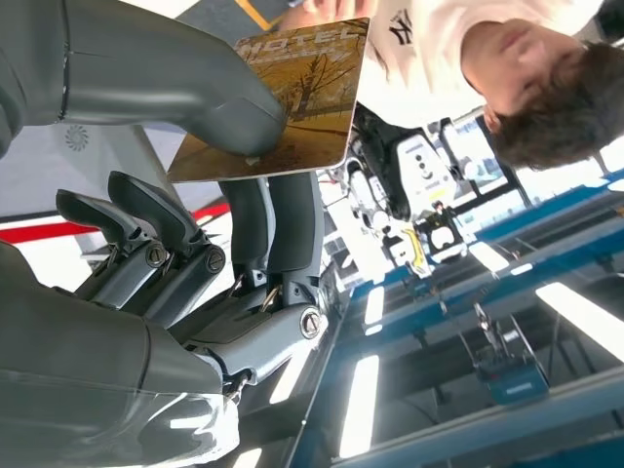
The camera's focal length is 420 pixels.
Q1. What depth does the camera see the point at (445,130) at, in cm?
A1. 235.4 cm

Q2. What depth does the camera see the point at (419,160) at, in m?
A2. 2.212 m

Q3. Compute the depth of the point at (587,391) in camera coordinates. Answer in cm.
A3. 220.1 cm

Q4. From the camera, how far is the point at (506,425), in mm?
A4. 2335 mm

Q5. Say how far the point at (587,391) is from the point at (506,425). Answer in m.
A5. 0.435 m

